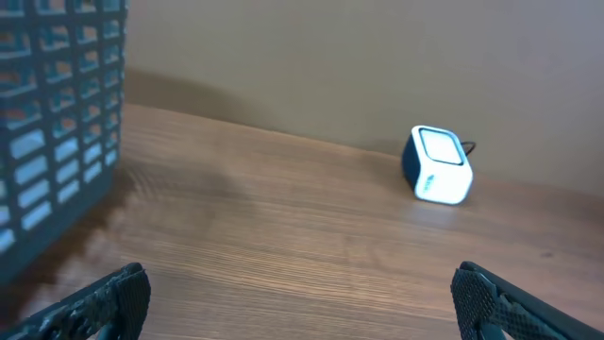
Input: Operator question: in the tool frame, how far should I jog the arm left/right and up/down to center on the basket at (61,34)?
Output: 17.4 centimeters to the left and 6.4 centimeters up
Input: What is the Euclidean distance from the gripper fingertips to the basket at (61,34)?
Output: 25.1 centimeters
